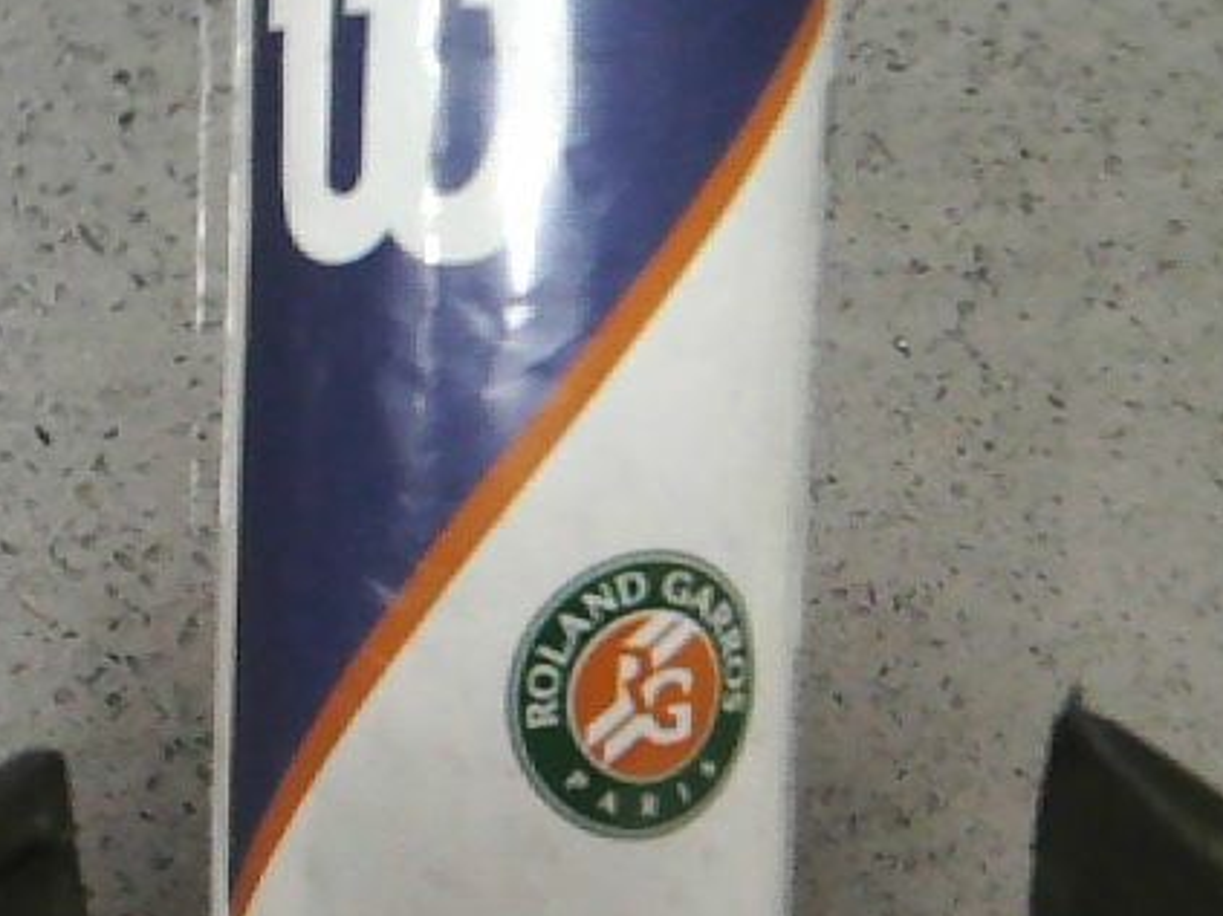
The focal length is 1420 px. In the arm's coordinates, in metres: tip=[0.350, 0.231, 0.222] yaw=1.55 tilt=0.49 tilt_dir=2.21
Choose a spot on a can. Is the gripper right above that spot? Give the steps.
Can: at (533, 27)
Spot straight below the gripper: (466, 759)
Error right in the picture ≈ 0.008 m
Error up in the picture ≈ 0.070 m
Picture right, in the arm's axes = (cos(yaw), sin(yaw)) = (cos(1.55), sin(1.55)) = (0.021, 1.000)
Picture up, in the arm's axes = (-sin(yaw), cos(yaw)) = (-1.000, 0.021)
Move = error right × picture right + error up × picture up = 0.008 × (0.021, 1.000) + 0.070 × (-1.000, 0.021) = (-0.070, 0.009) m
Goal = tip + move = (0.350, 0.231) + (-0.070, 0.009) = (0.280, 0.240) m
Distance to move = √((-0.070)² + 0.009²) = 0.071 m
Lined up (within 0.02 m)? 0.071 ≥ 0.02, so no
